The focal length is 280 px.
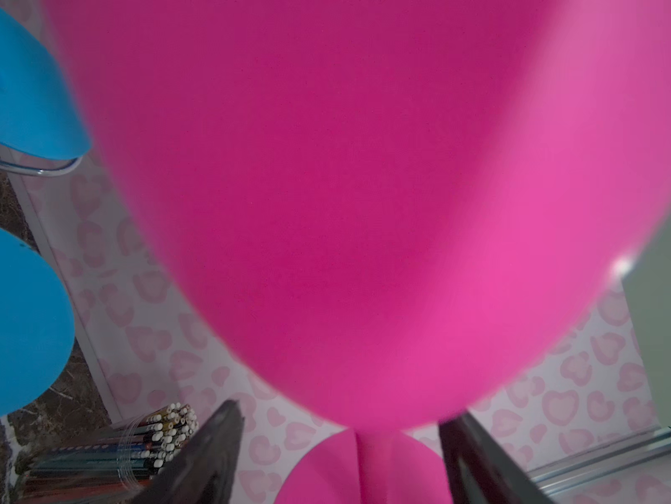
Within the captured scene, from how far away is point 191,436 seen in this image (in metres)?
0.07

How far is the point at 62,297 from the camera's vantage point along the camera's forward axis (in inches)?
5.63

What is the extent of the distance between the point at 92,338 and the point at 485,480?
64.3cm

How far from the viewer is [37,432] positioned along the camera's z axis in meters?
0.38

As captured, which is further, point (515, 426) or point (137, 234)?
point (515, 426)

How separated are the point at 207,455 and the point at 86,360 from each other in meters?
0.58

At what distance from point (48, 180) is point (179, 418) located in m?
0.61

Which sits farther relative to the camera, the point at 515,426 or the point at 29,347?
the point at 515,426

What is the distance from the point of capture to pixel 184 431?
8.8 cm

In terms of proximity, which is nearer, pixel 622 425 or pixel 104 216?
pixel 104 216

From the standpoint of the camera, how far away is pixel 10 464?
1.121 ft

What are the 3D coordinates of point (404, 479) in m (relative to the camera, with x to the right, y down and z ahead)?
(0.026, 0.079, 0.103)

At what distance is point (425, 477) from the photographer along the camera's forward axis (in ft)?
0.35

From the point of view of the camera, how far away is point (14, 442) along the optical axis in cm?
35.2

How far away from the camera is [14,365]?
113 mm

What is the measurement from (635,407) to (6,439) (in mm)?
997

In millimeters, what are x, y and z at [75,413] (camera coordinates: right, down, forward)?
(-393, 227, 429)

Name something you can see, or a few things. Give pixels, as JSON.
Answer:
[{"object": "bowl", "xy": [330, 195]}]
